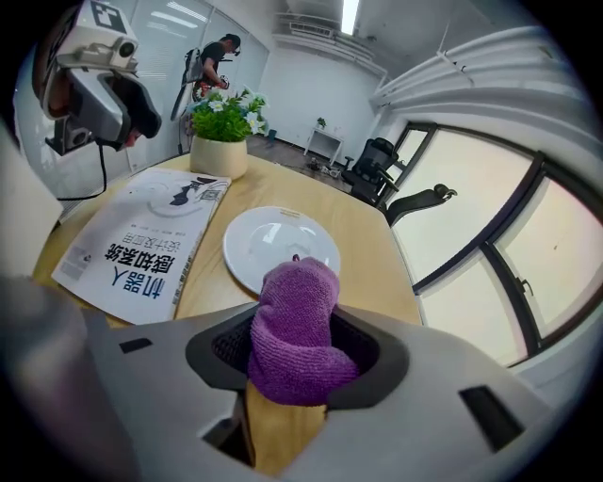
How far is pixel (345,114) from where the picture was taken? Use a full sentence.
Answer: Pixel (345,114) sits 2865 millimetres from the camera.
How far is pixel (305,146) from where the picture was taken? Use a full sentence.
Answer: Pixel (305,146) sits 3638 millimetres from the camera.
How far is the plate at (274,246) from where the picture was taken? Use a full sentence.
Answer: The plate at (274,246) sits 179 millimetres from the camera.
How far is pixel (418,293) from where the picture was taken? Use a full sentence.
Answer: Pixel (418,293) sits 1135 millimetres from the camera.
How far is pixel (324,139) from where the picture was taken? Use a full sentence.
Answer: Pixel (324,139) sits 3476 millimetres from the camera.
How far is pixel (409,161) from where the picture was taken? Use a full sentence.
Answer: Pixel (409,161) sits 1809 millimetres from the camera.
